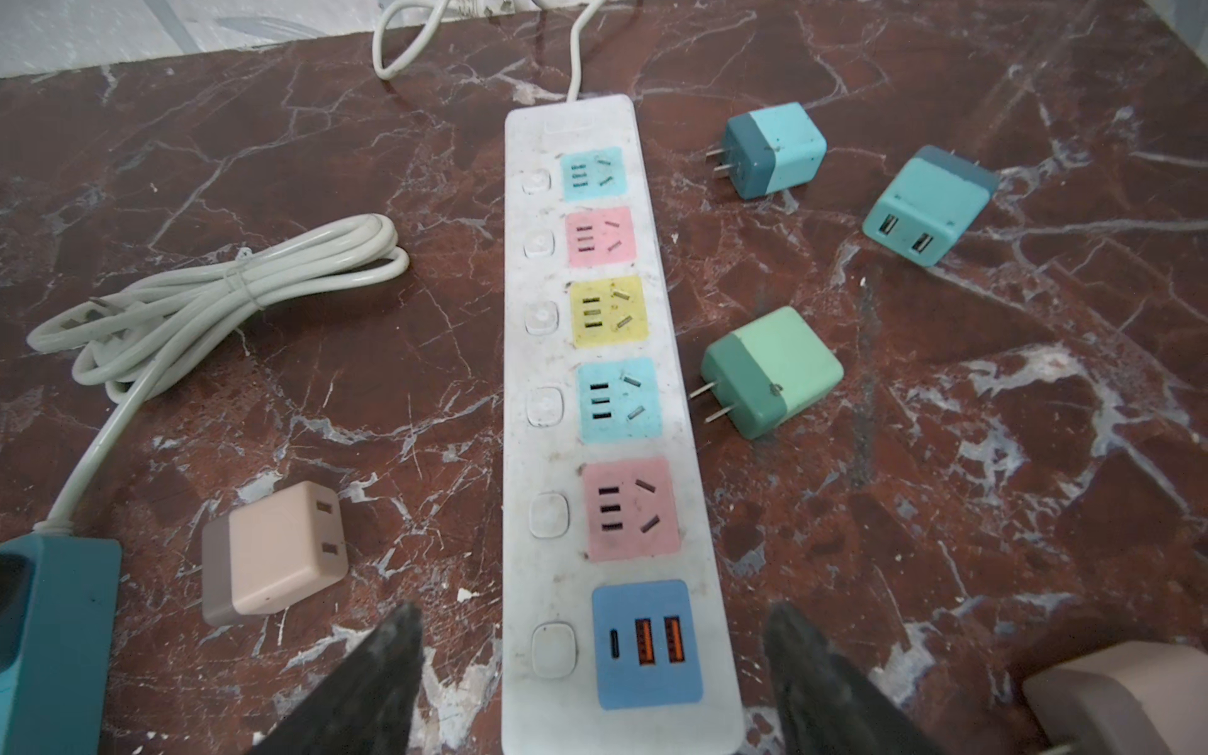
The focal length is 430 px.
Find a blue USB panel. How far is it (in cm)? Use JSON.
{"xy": [647, 643], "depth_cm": 14.7}
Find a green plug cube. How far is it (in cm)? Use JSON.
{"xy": [771, 373], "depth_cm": 18.3}
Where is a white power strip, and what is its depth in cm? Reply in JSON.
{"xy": [592, 404], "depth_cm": 18.1}
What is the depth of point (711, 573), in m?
0.153
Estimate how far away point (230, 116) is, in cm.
33.8
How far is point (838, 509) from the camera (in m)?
0.185
